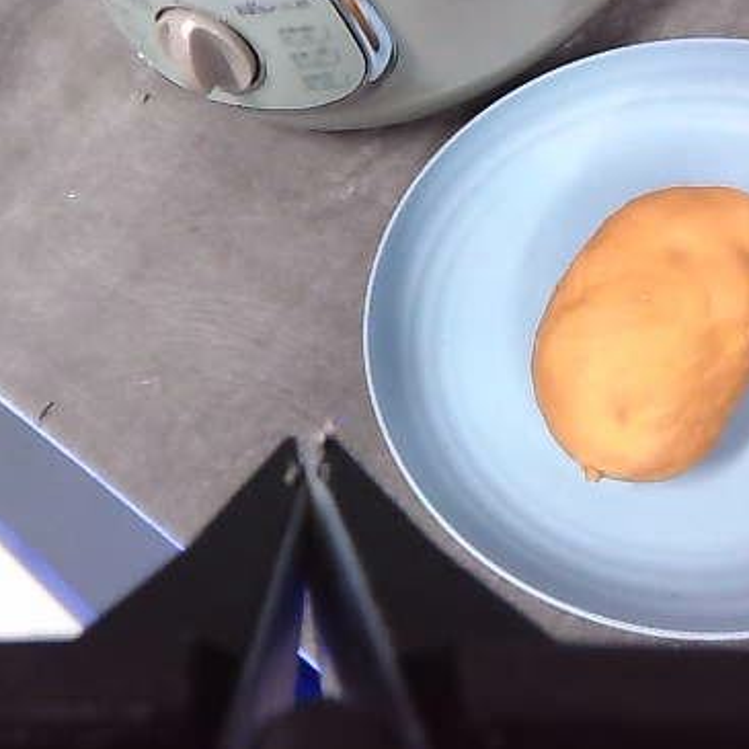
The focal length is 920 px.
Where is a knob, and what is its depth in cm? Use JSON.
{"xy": [208, 54], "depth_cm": 32.1}
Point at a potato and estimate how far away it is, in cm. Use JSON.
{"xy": [651, 341], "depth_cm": 25.6}
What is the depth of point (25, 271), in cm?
43.4
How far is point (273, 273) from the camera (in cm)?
38.3
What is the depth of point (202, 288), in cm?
39.4
